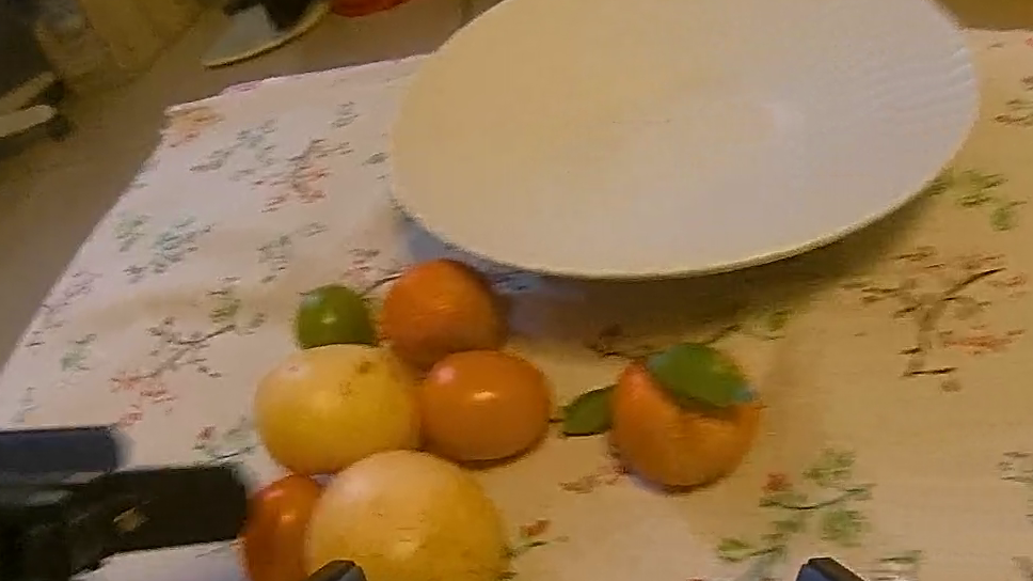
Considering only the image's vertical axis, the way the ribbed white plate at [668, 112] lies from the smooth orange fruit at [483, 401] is up.
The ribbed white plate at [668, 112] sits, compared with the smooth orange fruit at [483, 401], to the right in the photo.
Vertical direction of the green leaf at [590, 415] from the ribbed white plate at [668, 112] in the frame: down
